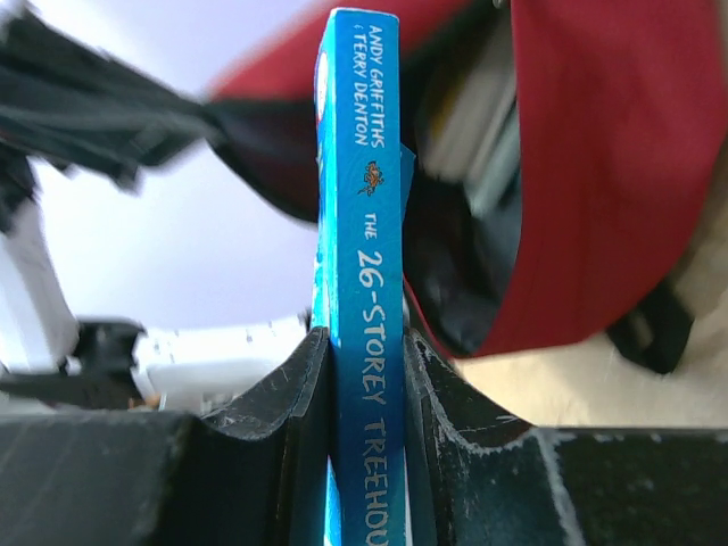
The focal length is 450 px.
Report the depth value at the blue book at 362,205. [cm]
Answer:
13.3
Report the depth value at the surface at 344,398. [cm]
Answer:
12.5
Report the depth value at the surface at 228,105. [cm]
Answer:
24.5
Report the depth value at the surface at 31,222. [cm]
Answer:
38.9
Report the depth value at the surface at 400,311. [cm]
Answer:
13.2
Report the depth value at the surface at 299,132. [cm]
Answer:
26.8
